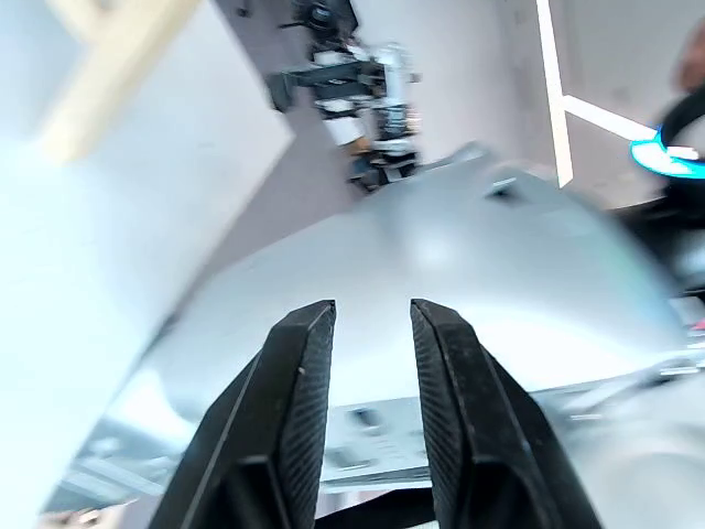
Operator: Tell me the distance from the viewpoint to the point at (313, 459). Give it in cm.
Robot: I'd say 6.9cm.
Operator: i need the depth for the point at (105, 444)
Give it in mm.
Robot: About 250mm.
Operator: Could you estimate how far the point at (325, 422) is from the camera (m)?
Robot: 0.080m or so.
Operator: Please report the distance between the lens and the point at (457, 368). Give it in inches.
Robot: 2.5in, roughly.
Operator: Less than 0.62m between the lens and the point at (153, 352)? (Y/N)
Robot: Y
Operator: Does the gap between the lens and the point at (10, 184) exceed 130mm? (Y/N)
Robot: Y
